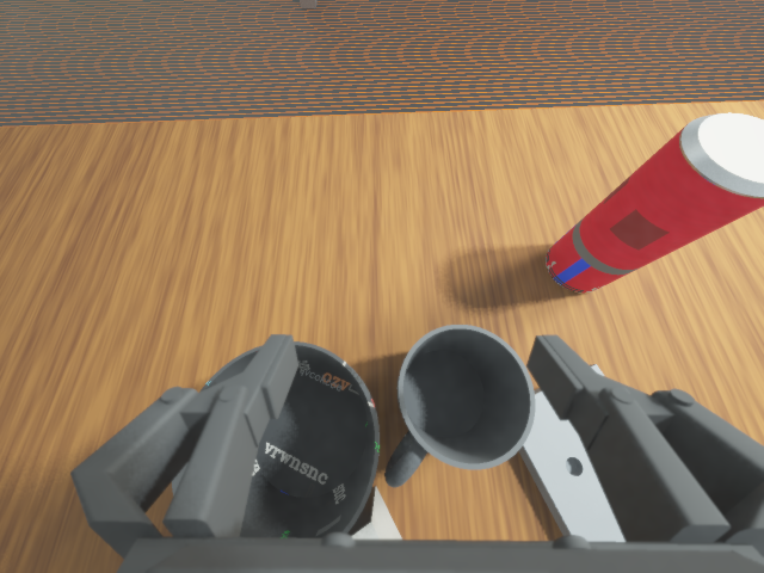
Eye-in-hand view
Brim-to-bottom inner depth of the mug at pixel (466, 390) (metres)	0.067
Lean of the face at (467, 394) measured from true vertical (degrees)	90
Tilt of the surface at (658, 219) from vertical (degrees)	0
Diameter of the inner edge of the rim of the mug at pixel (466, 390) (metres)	0.069
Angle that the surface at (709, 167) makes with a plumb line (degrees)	46
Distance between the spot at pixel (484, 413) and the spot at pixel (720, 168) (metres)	0.186
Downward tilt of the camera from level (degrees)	68
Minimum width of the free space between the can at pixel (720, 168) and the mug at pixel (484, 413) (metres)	0.104
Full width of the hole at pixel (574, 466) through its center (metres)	0.011
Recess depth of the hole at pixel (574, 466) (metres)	0.007
